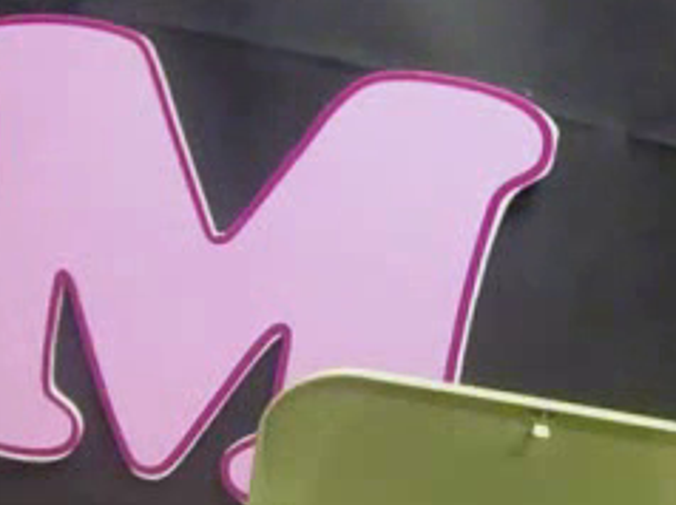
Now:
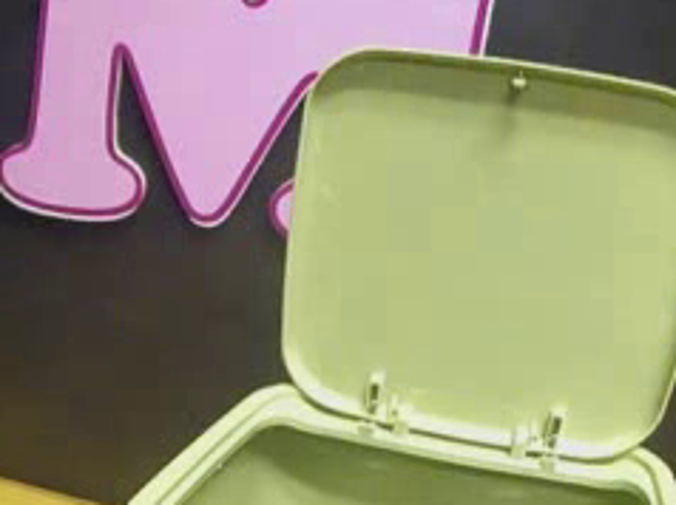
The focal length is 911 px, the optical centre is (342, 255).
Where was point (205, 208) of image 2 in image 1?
[148, 460]
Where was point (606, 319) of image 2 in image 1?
out of view
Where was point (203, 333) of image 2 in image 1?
out of view
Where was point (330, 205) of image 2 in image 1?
out of view
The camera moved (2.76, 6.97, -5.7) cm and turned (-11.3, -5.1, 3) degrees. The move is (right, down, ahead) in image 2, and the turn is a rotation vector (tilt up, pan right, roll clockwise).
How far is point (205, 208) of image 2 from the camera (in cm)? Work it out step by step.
Match in image 1: (148, 460)
Lens distortion: too large to triangulate
Estimated depth ≈ 62.0 cm
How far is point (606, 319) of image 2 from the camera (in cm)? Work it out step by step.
Match in image 1: out of view, so can't triangulate
Estimated depth ≈ 40.7 cm
